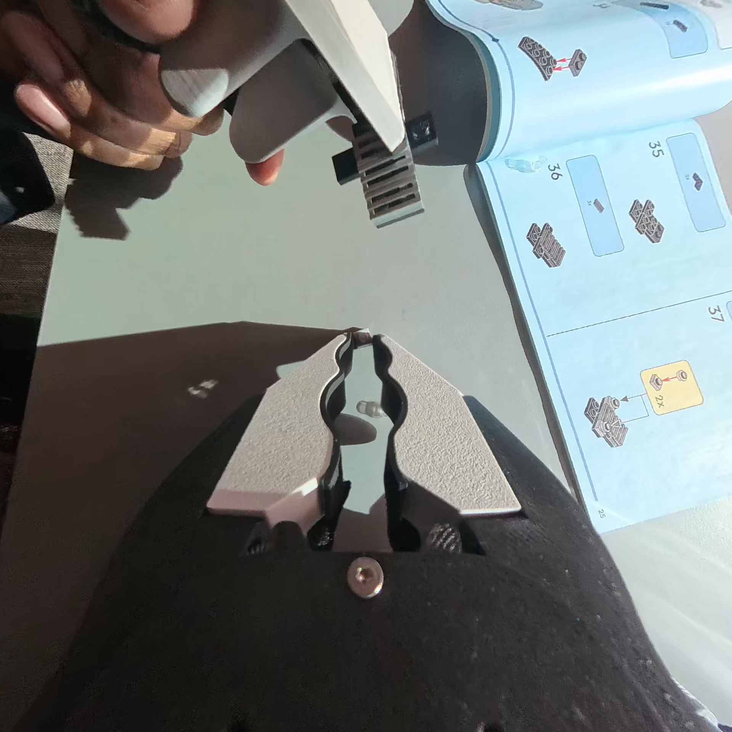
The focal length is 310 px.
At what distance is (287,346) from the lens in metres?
0.155

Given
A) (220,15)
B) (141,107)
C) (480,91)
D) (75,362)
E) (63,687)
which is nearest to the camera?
(63,687)

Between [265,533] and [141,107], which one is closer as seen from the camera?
[265,533]

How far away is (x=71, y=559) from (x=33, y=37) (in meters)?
0.200

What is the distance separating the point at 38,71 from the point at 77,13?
0.025 meters

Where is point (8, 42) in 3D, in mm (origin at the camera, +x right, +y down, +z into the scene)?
(-127, -115, 109)

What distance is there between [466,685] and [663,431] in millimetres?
174

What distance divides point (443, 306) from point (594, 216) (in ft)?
0.315

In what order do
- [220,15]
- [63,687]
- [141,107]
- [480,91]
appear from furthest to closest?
[480,91], [141,107], [220,15], [63,687]

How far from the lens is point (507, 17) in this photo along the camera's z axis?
157 millimetres

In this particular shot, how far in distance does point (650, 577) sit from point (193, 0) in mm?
274

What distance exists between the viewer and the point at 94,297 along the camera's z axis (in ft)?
0.511

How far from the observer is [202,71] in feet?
0.297

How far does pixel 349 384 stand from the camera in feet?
0.501

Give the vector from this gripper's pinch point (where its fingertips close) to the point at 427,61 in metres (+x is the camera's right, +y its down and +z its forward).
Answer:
(0.037, -0.161, 0.024)

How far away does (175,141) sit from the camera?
13.9 centimetres

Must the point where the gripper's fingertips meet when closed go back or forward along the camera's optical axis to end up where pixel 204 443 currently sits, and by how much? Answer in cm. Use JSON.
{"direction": "back", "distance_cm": 7.5}

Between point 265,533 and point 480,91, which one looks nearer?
point 265,533

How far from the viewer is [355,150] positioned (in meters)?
0.092

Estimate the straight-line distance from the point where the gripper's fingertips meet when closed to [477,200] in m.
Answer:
0.098

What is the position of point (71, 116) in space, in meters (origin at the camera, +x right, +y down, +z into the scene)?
(-0.111, -0.094, 0.116)

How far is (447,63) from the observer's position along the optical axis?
6.97 inches

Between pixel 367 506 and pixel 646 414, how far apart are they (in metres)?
0.145

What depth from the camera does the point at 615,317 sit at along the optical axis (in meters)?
0.158

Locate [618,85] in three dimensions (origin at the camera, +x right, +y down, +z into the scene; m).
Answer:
(0.116, -0.129, 0.141)

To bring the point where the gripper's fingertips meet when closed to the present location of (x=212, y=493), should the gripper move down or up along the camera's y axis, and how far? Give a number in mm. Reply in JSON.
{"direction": "down", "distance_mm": 42}

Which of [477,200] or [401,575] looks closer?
[401,575]
